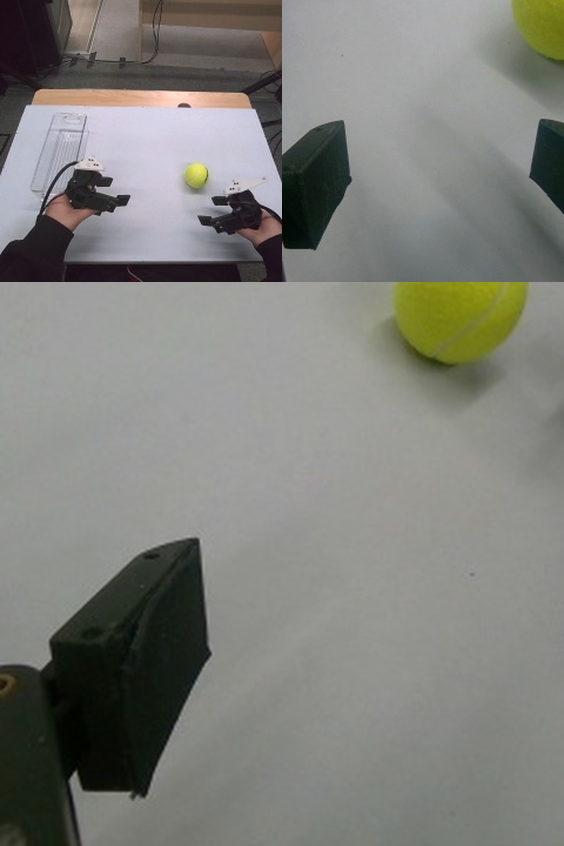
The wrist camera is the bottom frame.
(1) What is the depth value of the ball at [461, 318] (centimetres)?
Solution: Close to 23.3 centimetres.
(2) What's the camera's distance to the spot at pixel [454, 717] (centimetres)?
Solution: Maybe 18.7 centimetres.
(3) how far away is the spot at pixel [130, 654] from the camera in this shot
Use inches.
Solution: Around 2.9 inches.
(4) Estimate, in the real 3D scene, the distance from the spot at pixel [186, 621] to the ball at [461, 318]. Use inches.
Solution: It comes to 8.4 inches.
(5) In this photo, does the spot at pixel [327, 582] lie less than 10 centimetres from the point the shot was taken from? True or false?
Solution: false
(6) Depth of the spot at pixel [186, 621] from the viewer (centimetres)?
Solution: It's roughly 9.3 centimetres from the lens.
